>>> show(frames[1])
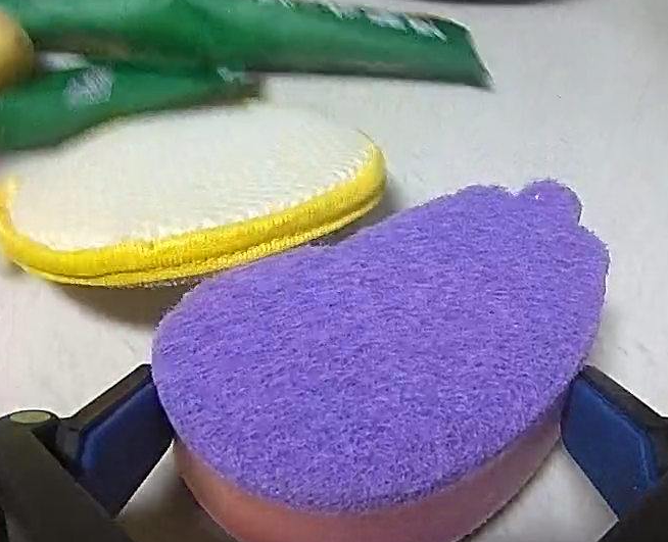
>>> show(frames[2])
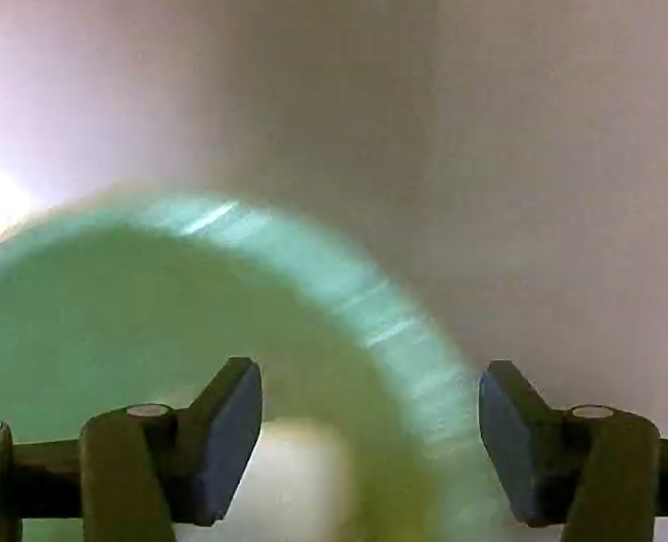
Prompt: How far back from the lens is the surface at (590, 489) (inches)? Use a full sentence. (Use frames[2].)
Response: From the lens, the surface at (590, 489) is about 3.2 inches away.

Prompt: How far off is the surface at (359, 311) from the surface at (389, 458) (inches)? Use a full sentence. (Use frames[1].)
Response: The 3D distance between the surface at (389, 458) and the surface at (359, 311) comes to 1.2 inches.

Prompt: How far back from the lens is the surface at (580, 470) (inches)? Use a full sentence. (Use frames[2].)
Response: From the lens, the surface at (580, 470) is about 3.7 inches away.

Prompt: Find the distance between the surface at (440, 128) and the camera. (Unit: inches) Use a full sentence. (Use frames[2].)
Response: The camera is separated from the surface at (440, 128) by 9.4 inches.

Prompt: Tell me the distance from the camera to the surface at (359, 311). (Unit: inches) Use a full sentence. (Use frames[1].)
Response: Looking through the camera, the surface at (359, 311) is about 5.3 inches away.

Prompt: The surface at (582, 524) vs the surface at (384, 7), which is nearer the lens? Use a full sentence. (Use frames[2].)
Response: In the comparison between the surface at (582, 524) and the surface at (384, 7), the closer to the camera is the surface at (582, 524).

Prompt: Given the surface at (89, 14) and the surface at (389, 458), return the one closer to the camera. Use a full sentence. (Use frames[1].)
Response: Of the surface at (89, 14) and the surface at (389, 458), nearest the camera position is the surface at (389, 458).

